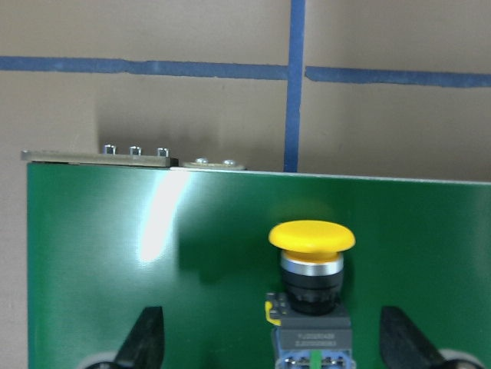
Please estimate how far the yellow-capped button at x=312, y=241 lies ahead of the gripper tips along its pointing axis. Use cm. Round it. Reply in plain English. Close to 2cm.
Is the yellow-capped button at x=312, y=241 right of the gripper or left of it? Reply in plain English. right
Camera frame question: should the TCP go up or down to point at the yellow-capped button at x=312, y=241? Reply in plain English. It has to go up to point at the yellow-capped button at x=312, y=241.
